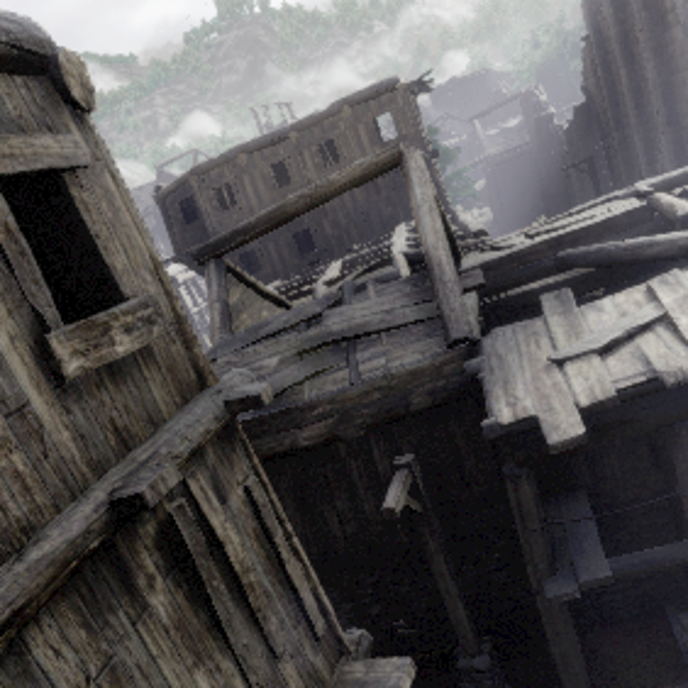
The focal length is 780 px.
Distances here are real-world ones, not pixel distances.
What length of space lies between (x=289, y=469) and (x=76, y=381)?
9396mm

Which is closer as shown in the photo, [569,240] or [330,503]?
[330,503]

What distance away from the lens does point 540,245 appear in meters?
18.8

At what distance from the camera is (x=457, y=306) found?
13.5 m

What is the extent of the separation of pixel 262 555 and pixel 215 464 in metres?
0.88

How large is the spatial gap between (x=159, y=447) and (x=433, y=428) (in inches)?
344

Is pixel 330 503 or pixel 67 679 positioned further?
pixel 330 503

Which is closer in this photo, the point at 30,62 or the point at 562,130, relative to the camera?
the point at 30,62

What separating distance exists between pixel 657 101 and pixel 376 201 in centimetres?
1085

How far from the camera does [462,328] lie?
13.1m

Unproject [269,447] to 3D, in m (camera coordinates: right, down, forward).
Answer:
(-1.34, 1.89, 13.73)

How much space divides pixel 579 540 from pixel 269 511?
7.05 m

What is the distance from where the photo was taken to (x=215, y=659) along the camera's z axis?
5.01 metres

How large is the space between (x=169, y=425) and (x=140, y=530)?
0.92m

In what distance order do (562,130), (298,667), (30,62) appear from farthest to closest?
1. (562,130)
2. (298,667)
3. (30,62)

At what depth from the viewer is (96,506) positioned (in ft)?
14.3

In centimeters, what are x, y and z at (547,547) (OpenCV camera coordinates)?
(297, 301, 1123)

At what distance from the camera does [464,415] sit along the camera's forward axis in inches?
522

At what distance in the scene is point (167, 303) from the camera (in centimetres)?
609

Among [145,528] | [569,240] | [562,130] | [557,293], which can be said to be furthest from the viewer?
[562,130]

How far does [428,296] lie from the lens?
14.3 metres

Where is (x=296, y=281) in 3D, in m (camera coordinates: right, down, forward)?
(-1.63, -1.88, 26.55)

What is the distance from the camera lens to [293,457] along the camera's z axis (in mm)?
13845
